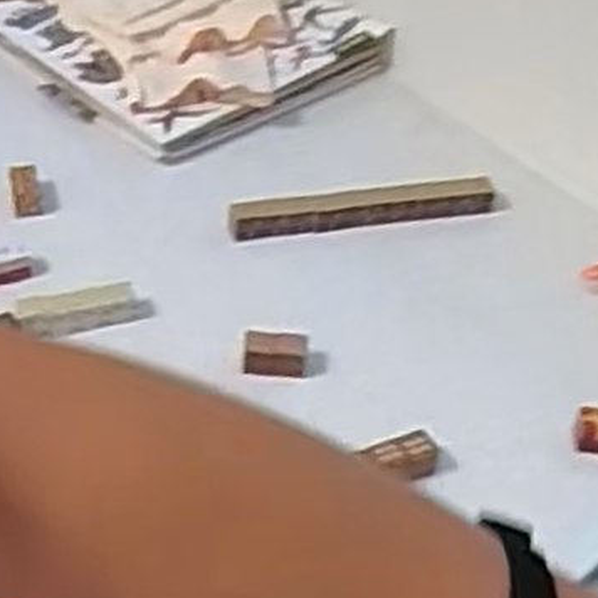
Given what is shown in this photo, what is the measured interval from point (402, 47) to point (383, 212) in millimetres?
242

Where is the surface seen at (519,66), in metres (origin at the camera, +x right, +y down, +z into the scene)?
(0.184, -0.194, 1.054)

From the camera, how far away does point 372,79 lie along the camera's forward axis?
115.4 centimetres

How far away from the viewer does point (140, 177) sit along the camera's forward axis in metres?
1.008

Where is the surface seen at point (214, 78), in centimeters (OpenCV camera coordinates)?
(-7.5, -19.2, 107.3)

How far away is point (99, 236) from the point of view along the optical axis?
94.9cm

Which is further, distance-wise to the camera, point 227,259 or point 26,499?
point 227,259

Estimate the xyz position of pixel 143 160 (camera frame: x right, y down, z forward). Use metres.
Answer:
(-0.131, -0.117, 1.025)

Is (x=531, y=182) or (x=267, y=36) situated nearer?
(x=531, y=182)

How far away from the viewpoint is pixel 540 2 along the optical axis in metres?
1.040

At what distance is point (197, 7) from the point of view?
44.69 inches

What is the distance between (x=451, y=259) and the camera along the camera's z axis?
94.1cm

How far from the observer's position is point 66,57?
44.23 inches

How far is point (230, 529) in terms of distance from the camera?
1.142ft

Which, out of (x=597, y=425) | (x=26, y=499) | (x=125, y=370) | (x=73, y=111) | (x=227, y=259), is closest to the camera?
(x=26, y=499)

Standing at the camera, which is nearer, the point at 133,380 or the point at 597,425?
the point at 133,380

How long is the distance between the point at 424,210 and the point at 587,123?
148 millimetres

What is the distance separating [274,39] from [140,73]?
12.7 centimetres

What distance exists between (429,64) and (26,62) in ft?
1.226

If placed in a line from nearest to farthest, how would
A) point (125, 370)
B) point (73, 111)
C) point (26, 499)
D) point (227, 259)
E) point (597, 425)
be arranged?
point (26, 499) < point (125, 370) < point (597, 425) < point (227, 259) < point (73, 111)

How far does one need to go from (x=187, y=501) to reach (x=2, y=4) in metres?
0.960

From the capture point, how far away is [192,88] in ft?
3.488
